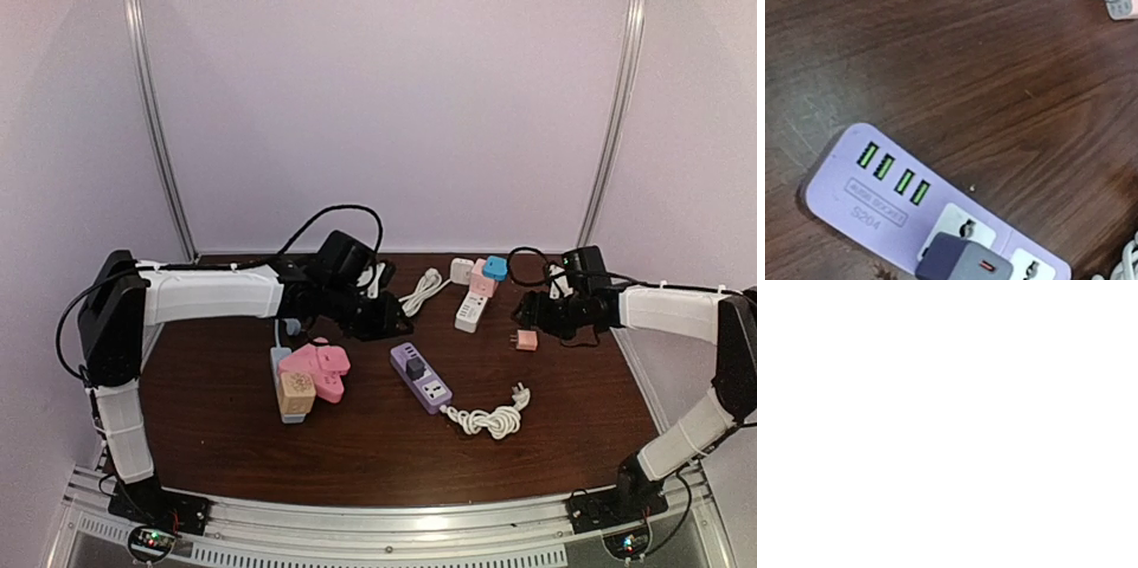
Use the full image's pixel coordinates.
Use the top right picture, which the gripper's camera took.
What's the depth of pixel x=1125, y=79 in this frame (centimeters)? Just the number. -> 31.0
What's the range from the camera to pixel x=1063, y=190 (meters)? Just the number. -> 0.269
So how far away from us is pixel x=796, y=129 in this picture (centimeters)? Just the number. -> 19.5
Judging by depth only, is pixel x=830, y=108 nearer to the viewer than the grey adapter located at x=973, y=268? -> Nope
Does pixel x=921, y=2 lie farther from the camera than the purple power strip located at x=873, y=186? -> Yep
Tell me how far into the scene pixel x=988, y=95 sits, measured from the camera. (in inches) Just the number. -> 9.8
